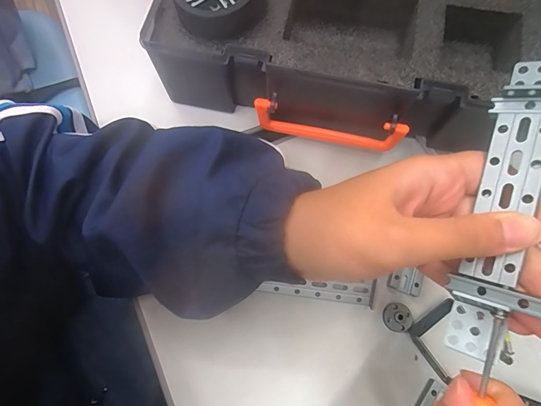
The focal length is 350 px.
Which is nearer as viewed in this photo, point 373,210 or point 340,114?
point 373,210

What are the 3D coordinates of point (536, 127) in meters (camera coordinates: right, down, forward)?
(0.121, -0.034, 0.160)

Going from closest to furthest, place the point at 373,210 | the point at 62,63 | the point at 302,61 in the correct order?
the point at 373,210, the point at 302,61, the point at 62,63

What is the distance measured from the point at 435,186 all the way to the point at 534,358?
0.669 feet

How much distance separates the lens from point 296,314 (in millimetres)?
264

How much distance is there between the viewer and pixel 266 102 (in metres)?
0.269

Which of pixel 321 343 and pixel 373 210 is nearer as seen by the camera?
pixel 373 210

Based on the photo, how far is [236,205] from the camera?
7.38 inches

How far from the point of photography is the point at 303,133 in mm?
297

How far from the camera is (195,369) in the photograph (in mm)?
250

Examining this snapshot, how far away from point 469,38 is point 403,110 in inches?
3.78

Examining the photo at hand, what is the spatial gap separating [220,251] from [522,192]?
0.483 feet

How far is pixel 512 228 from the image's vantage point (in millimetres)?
152

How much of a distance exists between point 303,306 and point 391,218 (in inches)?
5.34

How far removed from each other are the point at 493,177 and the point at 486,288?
5.2 cm

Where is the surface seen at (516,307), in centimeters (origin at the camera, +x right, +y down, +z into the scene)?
(10.7, 4.6, 15.2)

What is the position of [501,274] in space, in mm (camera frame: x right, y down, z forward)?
(104, 32, 156)

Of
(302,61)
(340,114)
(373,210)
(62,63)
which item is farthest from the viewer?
(62,63)

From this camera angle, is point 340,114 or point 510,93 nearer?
point 510,93

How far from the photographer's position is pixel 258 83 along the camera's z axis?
11.02 inches

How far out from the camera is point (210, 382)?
0.249 meters

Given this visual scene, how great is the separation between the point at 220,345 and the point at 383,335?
4.89 inches

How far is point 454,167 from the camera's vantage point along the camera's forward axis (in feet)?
0.542
